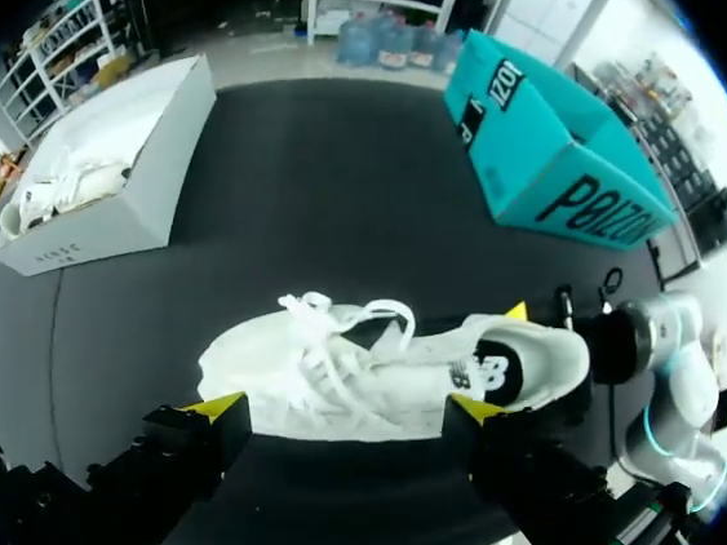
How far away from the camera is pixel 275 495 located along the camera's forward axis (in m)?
0.17

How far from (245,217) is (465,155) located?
0.31 meters

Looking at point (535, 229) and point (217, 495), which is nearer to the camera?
point (217, 495)

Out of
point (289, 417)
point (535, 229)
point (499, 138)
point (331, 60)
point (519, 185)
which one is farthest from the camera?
point (331, 60)

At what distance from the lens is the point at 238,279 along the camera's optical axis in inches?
9.59

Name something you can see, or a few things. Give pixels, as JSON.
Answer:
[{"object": "laces", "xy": [323, 346]}]

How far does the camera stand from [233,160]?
295mm

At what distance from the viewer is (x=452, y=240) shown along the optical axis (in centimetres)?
29.4

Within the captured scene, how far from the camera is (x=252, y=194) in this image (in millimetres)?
280

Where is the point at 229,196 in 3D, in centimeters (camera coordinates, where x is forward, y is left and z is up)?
(27.5, 15.1, 8.8)

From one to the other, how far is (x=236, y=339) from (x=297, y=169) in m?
0.21

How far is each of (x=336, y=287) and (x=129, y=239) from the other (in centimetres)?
23.4

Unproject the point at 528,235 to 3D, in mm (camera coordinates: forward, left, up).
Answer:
(319, -224, 53)

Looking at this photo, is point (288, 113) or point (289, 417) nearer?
point (289, 417)

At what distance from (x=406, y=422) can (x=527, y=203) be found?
26.4 centimetres

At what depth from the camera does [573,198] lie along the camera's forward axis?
24.3 centimetres

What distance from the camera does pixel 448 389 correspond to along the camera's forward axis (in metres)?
0.15

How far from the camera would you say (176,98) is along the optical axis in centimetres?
21.9
